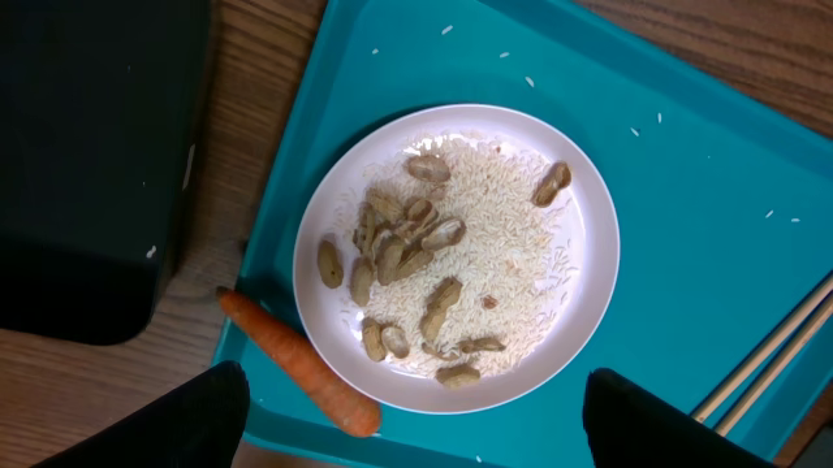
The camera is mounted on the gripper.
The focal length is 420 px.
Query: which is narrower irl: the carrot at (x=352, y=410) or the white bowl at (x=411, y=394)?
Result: carrot
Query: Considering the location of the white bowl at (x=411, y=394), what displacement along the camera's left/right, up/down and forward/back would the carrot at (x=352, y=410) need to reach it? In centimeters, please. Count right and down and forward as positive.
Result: [3.5, -0.3, 1.7]
